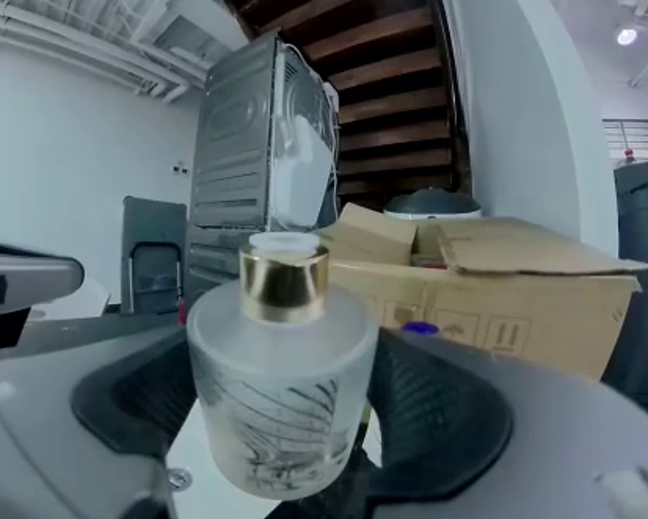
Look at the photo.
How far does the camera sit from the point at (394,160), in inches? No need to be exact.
75 inches

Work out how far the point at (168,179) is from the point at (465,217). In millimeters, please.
2504 millimeters

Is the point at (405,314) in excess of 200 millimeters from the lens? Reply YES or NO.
YES

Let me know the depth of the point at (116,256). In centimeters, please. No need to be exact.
162 centimeters

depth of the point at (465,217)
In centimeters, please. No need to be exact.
103 centimeters

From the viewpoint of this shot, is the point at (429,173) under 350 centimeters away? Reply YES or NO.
YES

